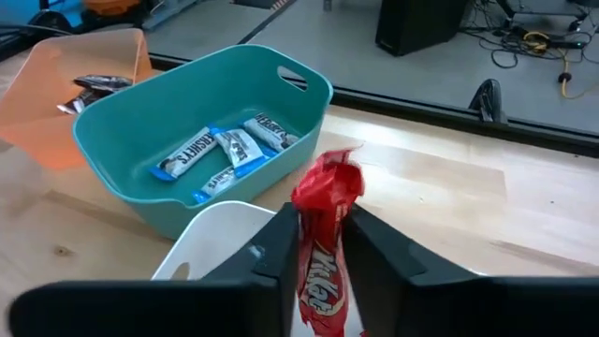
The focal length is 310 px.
From the end effector fingertips to the red candy bar at [324, 234] it is 1.3 centimetres.
